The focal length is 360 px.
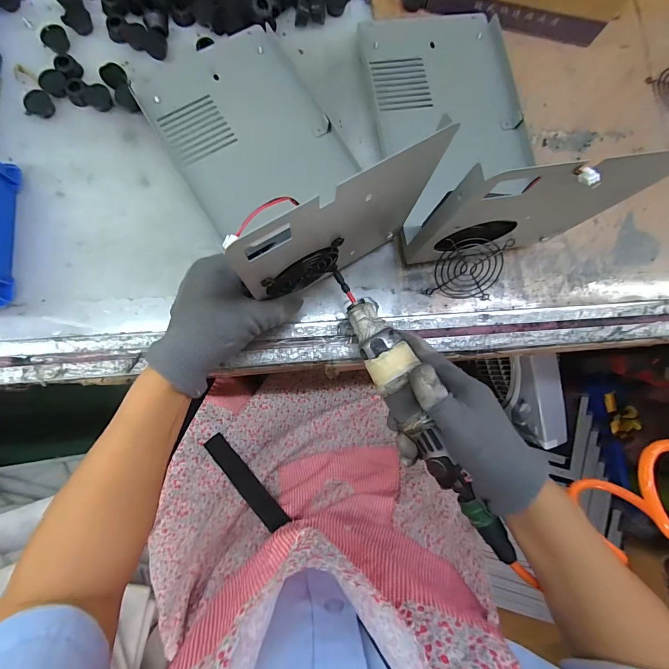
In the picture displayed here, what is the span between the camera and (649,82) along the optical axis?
40.9 centimetres

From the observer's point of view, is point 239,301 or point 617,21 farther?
point 617,21

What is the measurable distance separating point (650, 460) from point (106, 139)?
558mm

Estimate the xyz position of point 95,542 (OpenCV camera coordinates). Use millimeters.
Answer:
(-175, 153, 261)

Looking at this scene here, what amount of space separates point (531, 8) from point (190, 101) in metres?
0.376

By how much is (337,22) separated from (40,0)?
0.313 metres

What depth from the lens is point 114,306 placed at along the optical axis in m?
0.345

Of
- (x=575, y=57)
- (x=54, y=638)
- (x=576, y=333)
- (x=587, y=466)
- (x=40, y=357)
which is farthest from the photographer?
(x=587, y=466)

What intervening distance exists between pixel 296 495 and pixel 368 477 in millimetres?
84

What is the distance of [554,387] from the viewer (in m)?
0.632

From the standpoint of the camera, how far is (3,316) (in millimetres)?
331

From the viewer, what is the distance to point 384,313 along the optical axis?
362 millimetres

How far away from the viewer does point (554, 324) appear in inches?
14.59

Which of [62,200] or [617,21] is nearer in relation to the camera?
[62,200]

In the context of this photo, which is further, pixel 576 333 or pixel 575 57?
pixel 575 57

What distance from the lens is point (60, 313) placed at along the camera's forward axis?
335 millimetres

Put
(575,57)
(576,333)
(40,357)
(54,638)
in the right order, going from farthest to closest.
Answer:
(575,57) → (576,333) → (40,357) → (54,638)

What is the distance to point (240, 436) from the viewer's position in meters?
0.456

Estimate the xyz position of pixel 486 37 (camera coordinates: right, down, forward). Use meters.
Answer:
(0.164, -0.320, 0.384)

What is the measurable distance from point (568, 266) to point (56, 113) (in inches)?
21.86

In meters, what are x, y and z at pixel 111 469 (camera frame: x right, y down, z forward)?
(-0.163, 0.099, 0.261)

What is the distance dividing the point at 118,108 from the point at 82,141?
0.161 ft

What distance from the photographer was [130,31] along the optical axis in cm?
37.2
